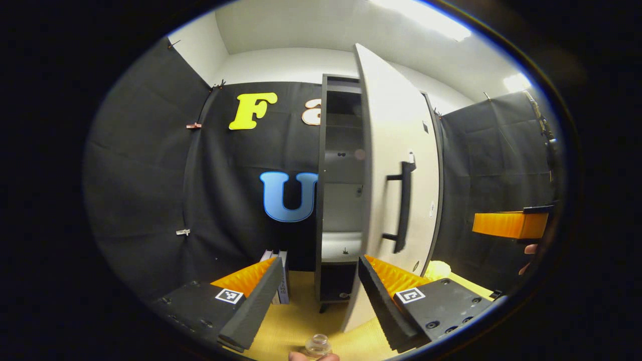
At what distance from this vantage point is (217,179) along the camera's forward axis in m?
0.779

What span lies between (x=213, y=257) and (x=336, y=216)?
83.9 centimetres

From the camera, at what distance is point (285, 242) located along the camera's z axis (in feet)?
2.662

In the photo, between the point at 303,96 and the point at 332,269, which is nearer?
the point at 332,269

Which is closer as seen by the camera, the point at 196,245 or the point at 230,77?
the point at 196,245

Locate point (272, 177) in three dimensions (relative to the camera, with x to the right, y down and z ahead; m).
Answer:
(-0.250, -0.034, 0.817)

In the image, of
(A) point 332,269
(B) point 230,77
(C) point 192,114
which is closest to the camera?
(A) point 332,269

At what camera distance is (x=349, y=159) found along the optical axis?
0.682 metres

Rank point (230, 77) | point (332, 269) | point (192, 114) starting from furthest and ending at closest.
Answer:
point (230, 77), point (192, 114), point (332, 269)

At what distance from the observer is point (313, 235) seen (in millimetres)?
818

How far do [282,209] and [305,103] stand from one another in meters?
0.734

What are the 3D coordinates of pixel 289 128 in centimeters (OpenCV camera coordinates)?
(-17.1, -35.7, 85.9)

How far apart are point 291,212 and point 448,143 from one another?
4.189ft

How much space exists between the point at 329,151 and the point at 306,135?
0.263m

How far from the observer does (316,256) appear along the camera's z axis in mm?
386

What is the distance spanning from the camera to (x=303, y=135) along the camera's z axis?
0.862m

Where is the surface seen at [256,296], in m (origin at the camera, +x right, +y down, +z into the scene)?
(-0.039, 0.081, 0.070)

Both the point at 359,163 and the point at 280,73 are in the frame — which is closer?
the point at 359,163

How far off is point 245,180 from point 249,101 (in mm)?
580

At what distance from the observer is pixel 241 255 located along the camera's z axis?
2.595ft

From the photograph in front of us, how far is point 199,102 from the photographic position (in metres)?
0.698

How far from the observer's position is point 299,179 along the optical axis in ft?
2.703

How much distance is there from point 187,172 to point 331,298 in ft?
3.302
